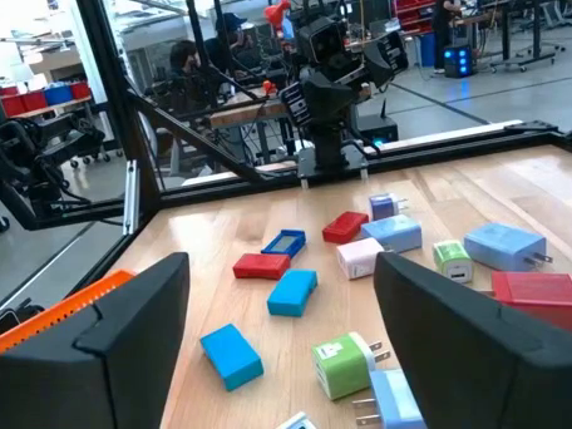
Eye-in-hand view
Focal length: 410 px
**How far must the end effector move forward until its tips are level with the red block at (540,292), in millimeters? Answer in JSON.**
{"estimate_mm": 178}

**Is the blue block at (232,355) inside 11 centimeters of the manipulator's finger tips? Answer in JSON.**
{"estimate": false}

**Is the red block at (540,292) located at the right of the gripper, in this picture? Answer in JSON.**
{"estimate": true}

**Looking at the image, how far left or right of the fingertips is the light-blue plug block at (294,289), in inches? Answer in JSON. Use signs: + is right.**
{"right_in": 1.4}

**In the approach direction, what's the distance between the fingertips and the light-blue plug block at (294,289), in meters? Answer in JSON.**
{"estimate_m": 0.265}

